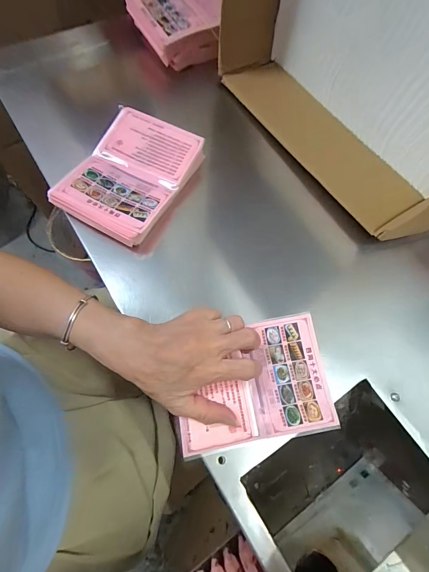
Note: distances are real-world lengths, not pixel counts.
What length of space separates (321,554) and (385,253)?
40.5cm

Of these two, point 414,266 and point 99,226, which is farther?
point 414,266

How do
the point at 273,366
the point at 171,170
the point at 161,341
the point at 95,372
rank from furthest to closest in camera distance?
the point at 95,372 → the point at 171,170 → the point at 273,366 → the point at 161,341

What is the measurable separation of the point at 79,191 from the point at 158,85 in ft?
1.104

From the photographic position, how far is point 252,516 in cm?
27.9

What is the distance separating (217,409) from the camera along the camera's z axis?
288mm

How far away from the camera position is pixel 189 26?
0.439 metres

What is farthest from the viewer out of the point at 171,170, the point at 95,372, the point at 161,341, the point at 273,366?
the point at 95,372

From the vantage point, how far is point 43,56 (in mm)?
475

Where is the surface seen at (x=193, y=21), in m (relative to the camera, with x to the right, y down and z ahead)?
(-0.032, -0.400, 0.449)

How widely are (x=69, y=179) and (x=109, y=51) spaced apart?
369 millimetres

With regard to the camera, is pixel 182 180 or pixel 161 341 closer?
pixel 161 341

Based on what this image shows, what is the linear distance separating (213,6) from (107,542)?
79.9 centimetres

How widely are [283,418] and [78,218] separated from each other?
332 mm

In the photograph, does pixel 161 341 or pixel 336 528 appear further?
pixel 336 528

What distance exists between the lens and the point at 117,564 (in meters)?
0.405

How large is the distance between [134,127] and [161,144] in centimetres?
4.5

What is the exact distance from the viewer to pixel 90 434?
0.419 meters

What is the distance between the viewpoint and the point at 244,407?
30.3 cm

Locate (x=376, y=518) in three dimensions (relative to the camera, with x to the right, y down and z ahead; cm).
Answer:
(21.5, 30.9, 39.4)

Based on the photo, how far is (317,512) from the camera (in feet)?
1.378

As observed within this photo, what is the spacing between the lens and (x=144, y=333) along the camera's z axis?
29.4cm

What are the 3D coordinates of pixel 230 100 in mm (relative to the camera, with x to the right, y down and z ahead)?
(26, -299, 479)
